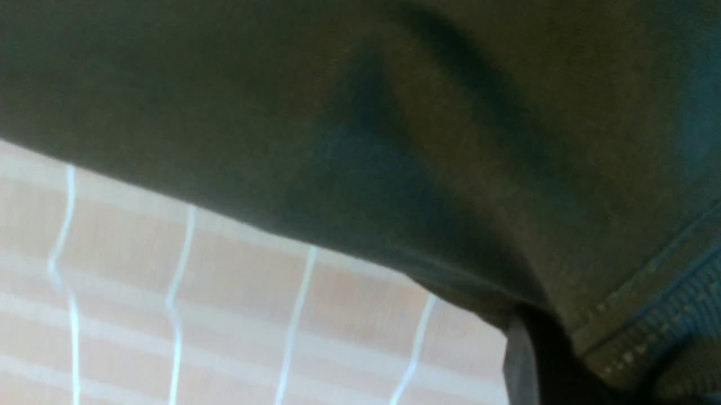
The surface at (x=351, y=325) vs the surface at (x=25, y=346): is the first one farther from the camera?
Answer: no
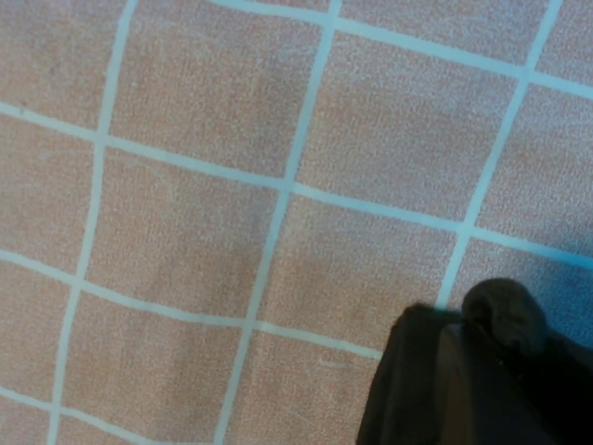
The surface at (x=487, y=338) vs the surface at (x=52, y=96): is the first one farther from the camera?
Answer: no
